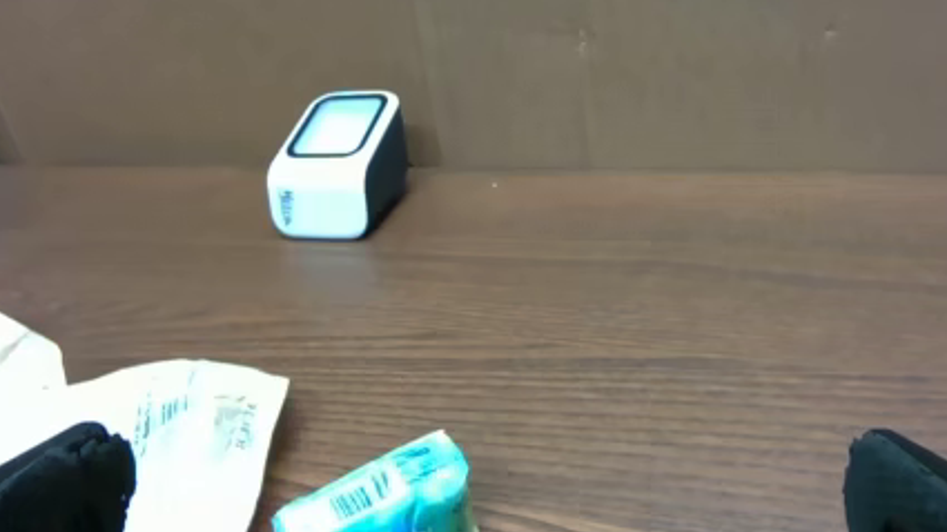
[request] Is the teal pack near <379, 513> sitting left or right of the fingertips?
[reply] Confirmed: left.
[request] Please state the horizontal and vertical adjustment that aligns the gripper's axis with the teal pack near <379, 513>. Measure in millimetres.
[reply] Go 46 mm left and 148 mm down.
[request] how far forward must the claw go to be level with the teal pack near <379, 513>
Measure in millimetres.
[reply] Something like 124 mm.
